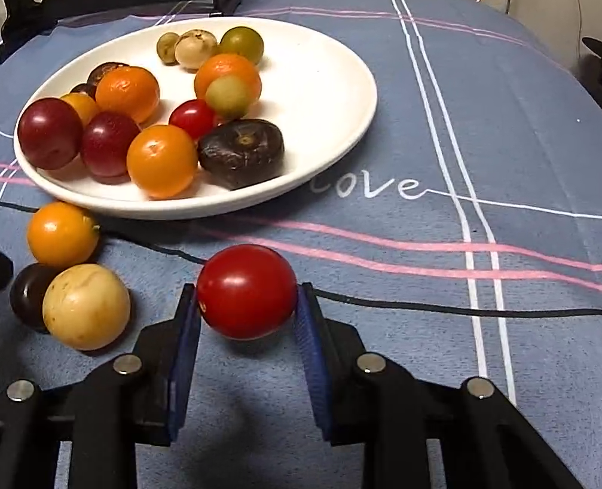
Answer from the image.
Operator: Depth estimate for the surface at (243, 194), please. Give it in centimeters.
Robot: About 15.4cm
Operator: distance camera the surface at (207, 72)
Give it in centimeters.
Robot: About 20.4cm
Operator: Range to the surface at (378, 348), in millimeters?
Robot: About 146mm
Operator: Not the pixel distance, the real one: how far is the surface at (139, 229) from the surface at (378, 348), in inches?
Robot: About 5.1in
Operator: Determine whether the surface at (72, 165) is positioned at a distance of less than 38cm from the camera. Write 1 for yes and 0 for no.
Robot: 1
